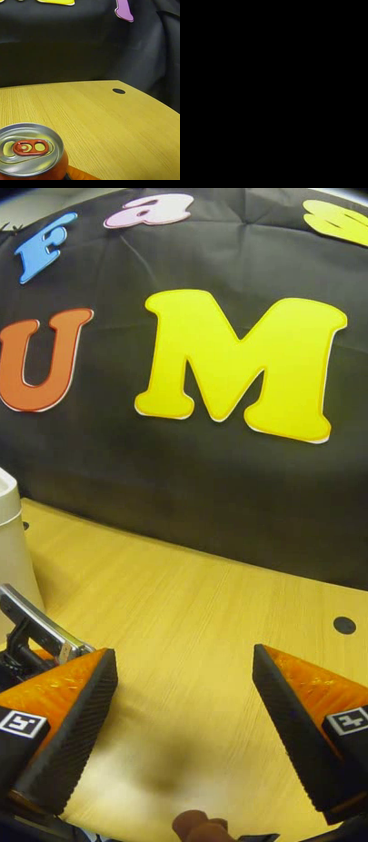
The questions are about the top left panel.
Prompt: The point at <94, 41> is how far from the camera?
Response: around 51.9 centimetres

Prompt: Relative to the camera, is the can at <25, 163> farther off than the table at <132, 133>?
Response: no

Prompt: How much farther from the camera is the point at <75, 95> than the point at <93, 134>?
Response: around 17.3 centimetres

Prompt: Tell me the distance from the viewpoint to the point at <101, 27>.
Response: around 50.7 centimetres

